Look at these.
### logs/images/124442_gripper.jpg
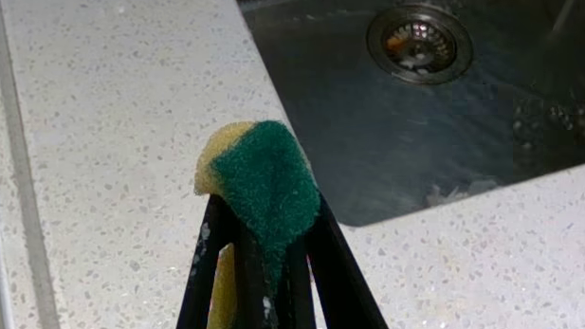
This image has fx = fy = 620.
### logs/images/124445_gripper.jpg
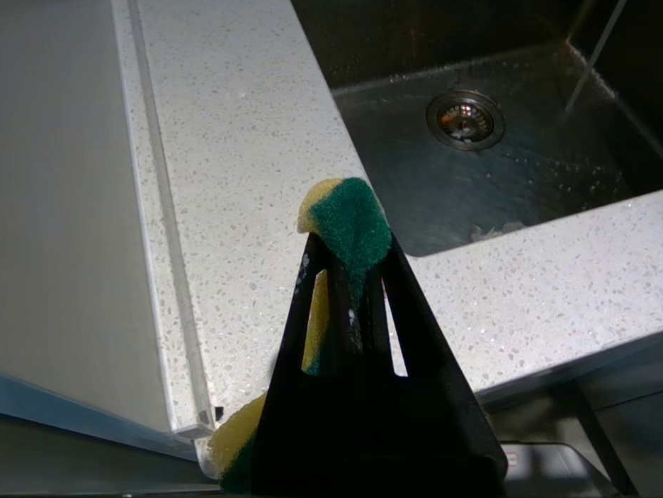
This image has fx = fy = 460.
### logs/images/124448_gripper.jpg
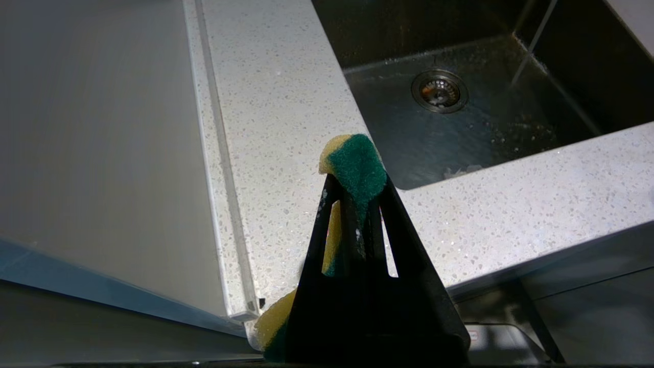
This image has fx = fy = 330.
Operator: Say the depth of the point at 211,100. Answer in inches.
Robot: about 13.7 inches
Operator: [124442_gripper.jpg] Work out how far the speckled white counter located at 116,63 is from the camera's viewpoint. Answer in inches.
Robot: about 15.6 inches
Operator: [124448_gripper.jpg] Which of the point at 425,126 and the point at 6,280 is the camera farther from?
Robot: the point at 425,126
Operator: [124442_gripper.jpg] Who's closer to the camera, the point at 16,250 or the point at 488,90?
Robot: the point at 16,250
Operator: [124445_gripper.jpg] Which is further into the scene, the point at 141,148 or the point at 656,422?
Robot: the point at 656,422
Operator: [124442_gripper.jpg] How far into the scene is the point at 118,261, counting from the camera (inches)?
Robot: about 12.9 inches
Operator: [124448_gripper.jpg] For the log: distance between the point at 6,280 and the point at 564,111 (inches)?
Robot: about 32.6 inches
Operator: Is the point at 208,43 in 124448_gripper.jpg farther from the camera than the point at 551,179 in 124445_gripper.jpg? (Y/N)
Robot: N
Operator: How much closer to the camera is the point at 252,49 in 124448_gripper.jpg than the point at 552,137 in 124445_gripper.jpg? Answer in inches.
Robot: 10.7 inches
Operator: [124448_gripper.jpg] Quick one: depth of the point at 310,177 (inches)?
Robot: about 14.0 inches
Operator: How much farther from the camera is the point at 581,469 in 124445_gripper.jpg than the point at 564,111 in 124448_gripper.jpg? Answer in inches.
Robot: 8.8 inches
